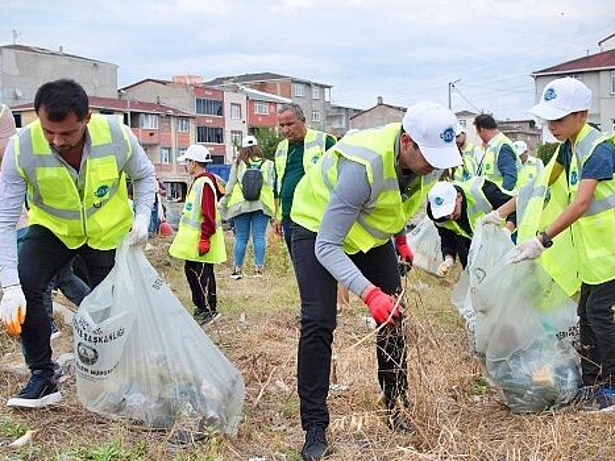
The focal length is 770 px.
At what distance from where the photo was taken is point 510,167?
17.6 feet

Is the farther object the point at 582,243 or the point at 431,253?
the point at 431,253

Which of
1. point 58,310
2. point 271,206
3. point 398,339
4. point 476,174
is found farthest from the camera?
point 271,206

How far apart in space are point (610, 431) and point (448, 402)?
624mm

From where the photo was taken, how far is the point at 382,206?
258 cm

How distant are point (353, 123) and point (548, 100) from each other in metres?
50.7

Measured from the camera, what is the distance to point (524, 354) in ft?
9.68

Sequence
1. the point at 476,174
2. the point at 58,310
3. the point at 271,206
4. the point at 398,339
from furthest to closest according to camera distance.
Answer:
the point at 271,206, the point at 476,174, the point at 58,310, the point at 398,339

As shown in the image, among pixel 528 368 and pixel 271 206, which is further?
pixel 271 206

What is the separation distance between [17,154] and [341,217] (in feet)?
4.19

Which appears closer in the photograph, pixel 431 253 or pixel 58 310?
pixel 58 310

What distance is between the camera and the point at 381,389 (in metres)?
3.16

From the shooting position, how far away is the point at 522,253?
2945 millimetres

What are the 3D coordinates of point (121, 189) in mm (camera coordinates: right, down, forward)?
(-758, -169, 3162)

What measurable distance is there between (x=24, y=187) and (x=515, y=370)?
6.51 feet

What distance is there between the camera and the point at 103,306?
2.84 metres

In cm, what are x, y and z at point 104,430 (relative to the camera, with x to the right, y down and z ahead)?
(-74, 73, 282)

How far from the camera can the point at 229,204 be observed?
7320mm

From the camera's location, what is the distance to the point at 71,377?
3.63 metres

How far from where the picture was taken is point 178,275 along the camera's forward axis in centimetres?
771

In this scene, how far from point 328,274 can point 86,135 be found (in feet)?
3.63

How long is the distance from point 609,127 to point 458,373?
33363 millimetres

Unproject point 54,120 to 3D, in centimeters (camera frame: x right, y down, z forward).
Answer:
(-89, -39, 273)
